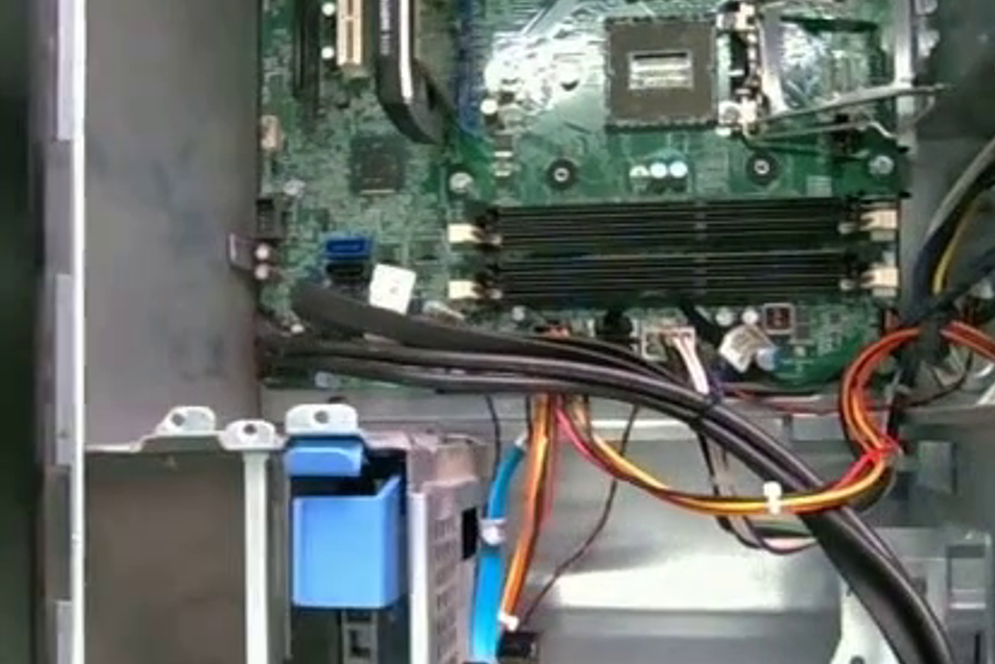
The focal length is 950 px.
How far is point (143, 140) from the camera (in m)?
0.296
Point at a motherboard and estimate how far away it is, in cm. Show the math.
Position in the image: (578, 90)
Opposite edges: (263, 108), (892, 108)
Apparent size = 892 - 263 = 629 px
Actual size ≈ 23.8 cm
Depth = focal length × actual size / apparent size = 950 × 23.8 / 629 = 35.9 cm
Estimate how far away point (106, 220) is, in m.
0.277
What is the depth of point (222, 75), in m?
0.349
